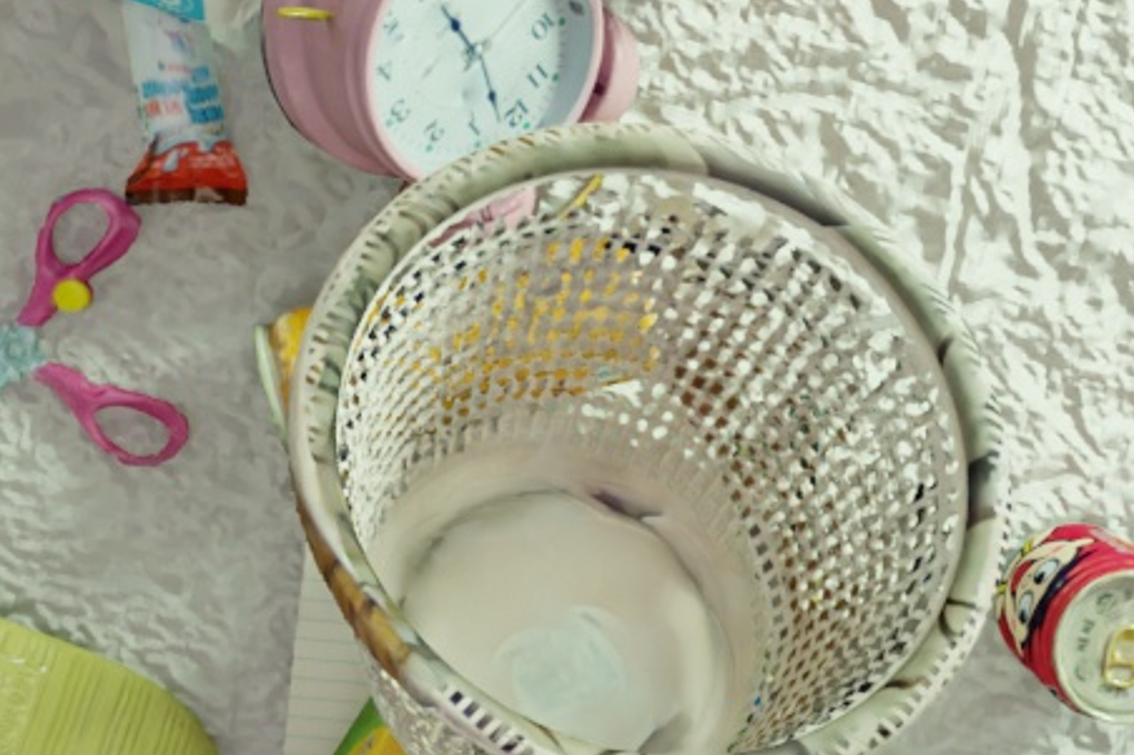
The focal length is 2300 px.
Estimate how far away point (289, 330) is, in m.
0.840
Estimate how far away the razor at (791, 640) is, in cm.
92.4
